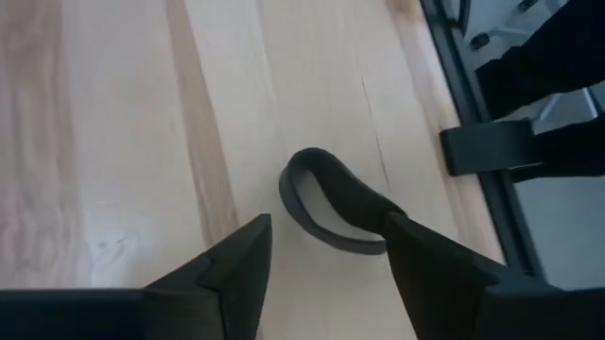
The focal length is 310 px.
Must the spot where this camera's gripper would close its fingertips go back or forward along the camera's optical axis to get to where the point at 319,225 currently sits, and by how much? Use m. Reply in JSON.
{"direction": "forward", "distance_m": 0.030}

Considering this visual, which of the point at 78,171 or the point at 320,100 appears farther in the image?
the point at 320,100

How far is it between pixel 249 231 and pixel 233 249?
13 millimetres

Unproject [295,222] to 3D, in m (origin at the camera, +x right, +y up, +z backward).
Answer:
(-0.004, -0.022, -0.139)

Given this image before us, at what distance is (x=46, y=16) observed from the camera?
13.4 cm

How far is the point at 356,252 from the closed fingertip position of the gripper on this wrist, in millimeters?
37

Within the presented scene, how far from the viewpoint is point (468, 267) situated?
0.066 metres

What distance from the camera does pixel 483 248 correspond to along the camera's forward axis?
0.157 m

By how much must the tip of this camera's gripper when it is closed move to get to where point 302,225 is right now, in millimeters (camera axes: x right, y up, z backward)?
(-11, -4, -28)

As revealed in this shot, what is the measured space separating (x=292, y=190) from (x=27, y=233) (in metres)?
0.104

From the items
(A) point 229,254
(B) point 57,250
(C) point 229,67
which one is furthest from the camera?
(C) point 229,67

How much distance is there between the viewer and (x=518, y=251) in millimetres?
161

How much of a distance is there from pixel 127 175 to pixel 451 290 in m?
0.125

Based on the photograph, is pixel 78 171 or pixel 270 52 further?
pixel 270 52

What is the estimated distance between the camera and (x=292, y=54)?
0.512ft

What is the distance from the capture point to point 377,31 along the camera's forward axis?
171mm

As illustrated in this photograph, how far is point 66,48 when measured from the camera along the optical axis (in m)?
0.133

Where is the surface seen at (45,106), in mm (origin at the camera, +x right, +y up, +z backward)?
(-108, 28, -126)

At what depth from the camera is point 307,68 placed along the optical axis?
156mm

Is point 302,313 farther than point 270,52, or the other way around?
point 270,52

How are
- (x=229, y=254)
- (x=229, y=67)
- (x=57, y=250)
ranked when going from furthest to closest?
(x=229, y=67)
(x=57, y=250)
(x=229, y=254)

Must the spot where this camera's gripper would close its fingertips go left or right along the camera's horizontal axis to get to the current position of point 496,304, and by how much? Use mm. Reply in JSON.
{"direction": "right", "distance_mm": 24}

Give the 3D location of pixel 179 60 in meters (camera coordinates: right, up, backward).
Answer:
(-0.059, 0.053, -0.143)

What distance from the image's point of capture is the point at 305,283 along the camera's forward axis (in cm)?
13.4

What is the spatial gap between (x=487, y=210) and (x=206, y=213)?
0.143 m

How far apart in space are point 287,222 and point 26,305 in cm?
10.6

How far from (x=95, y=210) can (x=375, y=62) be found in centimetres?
15.1
